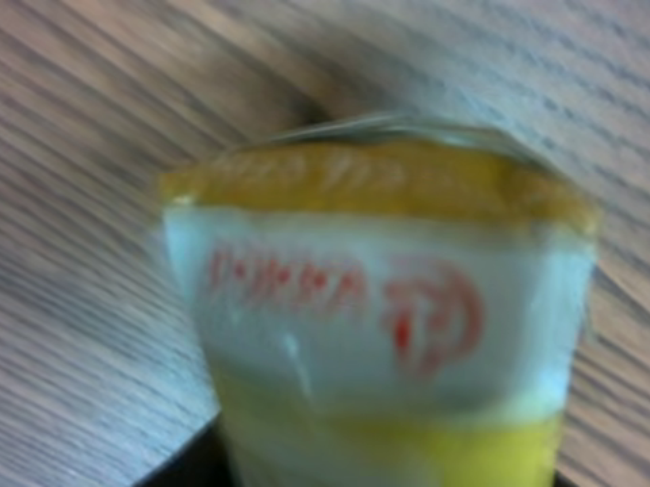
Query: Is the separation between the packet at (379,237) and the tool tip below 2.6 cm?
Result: Nope
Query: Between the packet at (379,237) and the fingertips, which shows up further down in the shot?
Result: The fingertips
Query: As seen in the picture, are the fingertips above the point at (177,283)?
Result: Nope
